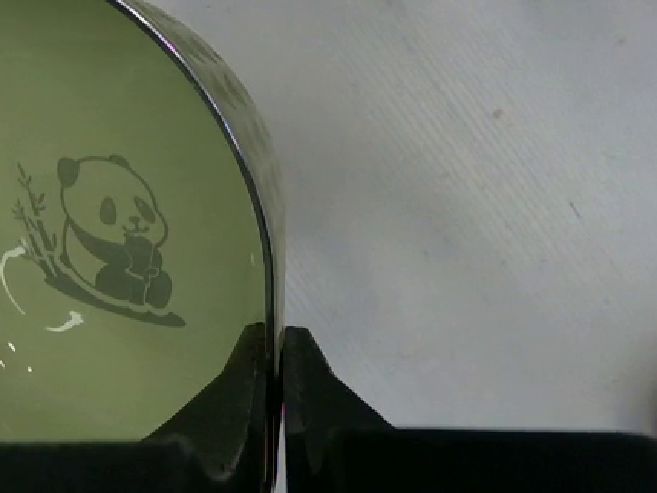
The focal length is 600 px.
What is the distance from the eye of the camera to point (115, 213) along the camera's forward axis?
169mm

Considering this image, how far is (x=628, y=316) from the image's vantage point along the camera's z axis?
1.064 ft

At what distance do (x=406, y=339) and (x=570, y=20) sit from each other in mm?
178

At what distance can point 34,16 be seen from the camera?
5.75 inches

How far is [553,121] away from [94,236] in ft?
0.76

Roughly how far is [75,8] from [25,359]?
0.11 metres

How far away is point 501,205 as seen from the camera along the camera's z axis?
0.32m

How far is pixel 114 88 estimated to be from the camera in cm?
15.4

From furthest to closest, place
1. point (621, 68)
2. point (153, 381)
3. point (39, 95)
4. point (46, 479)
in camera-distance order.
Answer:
point (621, 68) > point (153, 381) > point (39, 95) > point (46, 479)

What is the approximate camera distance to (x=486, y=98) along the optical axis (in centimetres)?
30.4

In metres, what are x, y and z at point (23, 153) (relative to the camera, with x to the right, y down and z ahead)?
(-0.088, -0.027, 0.167)

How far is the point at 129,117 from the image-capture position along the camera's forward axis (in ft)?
0.52

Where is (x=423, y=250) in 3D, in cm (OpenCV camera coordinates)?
(4.9, 0.2, 32.2)

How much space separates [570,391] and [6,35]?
0.31 metres

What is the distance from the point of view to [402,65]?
30.2 cm

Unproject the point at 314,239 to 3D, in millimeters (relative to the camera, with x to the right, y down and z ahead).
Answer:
(-8, -4, 324)

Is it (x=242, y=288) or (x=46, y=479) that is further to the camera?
(x=242, y=288)

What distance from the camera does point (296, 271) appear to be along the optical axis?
0.33 m

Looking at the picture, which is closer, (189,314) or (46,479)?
(46,479)

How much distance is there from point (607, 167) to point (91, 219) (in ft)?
0.82

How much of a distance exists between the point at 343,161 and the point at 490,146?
0.07 meters

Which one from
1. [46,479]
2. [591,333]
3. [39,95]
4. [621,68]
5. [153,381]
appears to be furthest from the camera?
[591,333]

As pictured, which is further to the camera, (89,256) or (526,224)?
(526,224)
